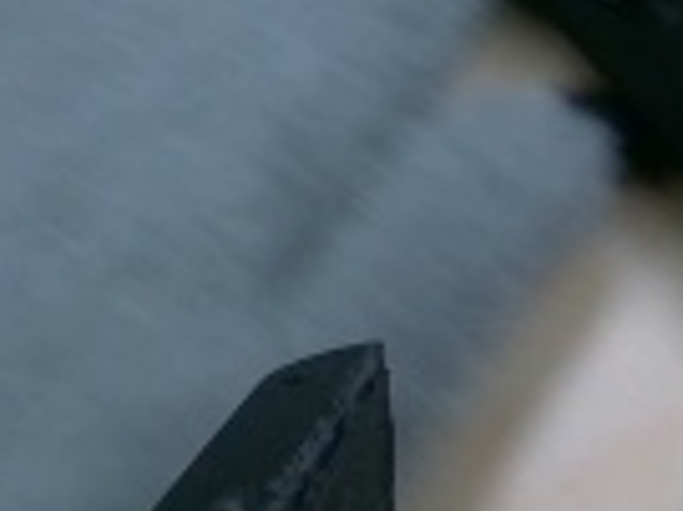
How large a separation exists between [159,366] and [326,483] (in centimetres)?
8.0

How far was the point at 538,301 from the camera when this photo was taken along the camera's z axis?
172 millimetres

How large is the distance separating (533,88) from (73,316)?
3.23 inches

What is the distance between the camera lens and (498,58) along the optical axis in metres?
0.197

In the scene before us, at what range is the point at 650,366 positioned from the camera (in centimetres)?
16.2

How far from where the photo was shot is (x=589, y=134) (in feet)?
0.575

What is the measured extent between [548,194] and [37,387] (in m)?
0.079

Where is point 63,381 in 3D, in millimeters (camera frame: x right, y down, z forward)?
(-37, 18, 161)

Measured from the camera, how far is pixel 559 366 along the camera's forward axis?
0.165 meters

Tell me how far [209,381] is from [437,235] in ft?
0.135

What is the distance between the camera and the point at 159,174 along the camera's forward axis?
17.3 cm

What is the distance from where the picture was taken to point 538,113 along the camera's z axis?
0.179m

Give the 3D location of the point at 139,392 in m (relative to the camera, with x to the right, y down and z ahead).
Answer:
(-0.026, 0.019, 0.158)

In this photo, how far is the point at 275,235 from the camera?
169 mm

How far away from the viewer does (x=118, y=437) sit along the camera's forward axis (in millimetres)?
153

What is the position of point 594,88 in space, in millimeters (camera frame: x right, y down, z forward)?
(42, -28, 181)
